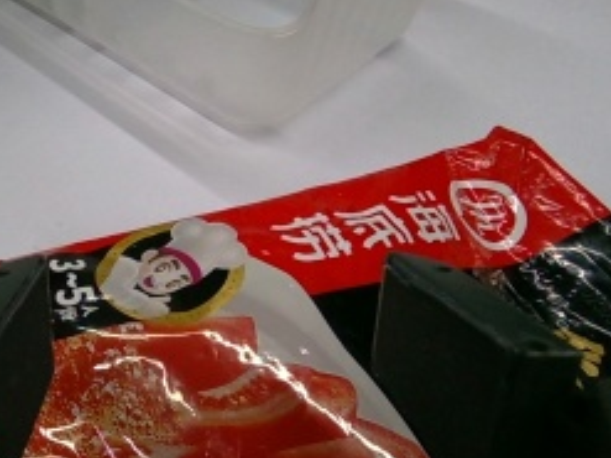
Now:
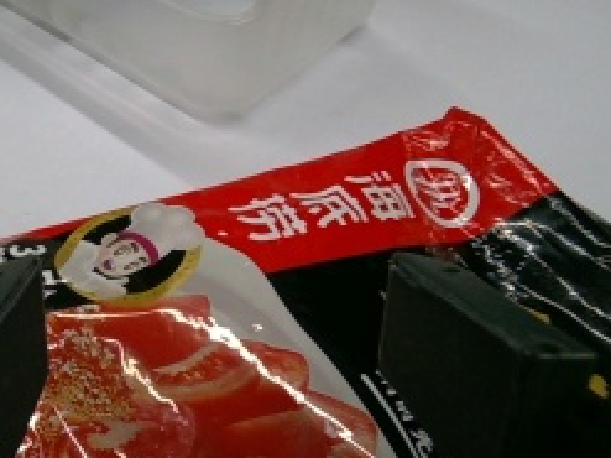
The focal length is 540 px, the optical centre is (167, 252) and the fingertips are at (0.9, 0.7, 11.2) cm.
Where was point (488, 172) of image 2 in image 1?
[536, 194]
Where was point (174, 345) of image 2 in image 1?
[218, 367]
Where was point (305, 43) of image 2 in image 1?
[344, 57]
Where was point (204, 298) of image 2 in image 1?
[248, 319]
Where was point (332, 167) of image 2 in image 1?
[375, 185]
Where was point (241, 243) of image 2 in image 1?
[285, 263]
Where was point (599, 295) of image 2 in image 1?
out of view
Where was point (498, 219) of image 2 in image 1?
[547, 243]
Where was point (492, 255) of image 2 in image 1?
[541, 281]
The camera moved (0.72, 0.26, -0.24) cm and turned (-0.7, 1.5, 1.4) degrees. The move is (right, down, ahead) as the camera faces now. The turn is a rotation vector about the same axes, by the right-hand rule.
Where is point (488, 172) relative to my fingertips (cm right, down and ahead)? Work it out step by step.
In image 1: (536, 194)
Lens distortion: small
Without the rotation = (536, 194) rotated by (0.7, -1.5, -1.4) degrees = (515, 180)
Shift in x = 515 - 488 = 27 px
Pixels from centre = 515 - 167 = 348 px
Depth = (focal length × move right - pixels from centre × move ahead) / shift = (540 × 0.72 - 348 × (-0.24)) / 27 = (388.8 - (-83.52)) / 27 = 472.32 / 27 = 17.5 cm
Right of the camera = (x - centre x) × depth / focal length = (488 - 167) × 17.5 / 540 = 10.4 cm
Down from the camera = (y - centre y) × depth / focal length = (172 - 252) × 17.5 / 540 = -2.6 cm
Offset = (right, down, depth) - fingertips = (10.4, -2.6, 17.5) - (0.9, 0.7, 11.2) = (9.5, -3.3, 6.3) cm
Would the fingertips close on that exact spot? no
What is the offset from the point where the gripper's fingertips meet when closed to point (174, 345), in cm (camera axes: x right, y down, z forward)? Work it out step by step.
In image 1: (218, 367)
Lens distortion: small
Without the rotation = (218, 367) rotated by (0.7, -1.5, -1.4) degrees = (206, 359)
Shift in x = 206 - 174 = 32 px
Pixels from centre = 206 - 167 = 39 px
Depth = (focal length × move right - pixels from centre × move ahead) / shift = (540 × 0.72 - 39 × (-0.24)) / 32 = (388.8 - (-9.36)) / 32 = 398.16 / 32 = 12.4 cm
Right of the camera = (x - centre x) × depth / focal length = (174 - 167) × 12.4 / 540 = 0.2 cm
Down from the camera = (y - centre y) × depth / focal length = (345 - 252) × 12.4 / 540 = 2.1 cm
Offset = (right, down, depth) - fingertips = (0.2, 2.1, 12.4) - (0.9, 0.7, 11.2) = (-0.7, 1.4, 1.2) cm
Would the fingertips close on that exact spot? maybe
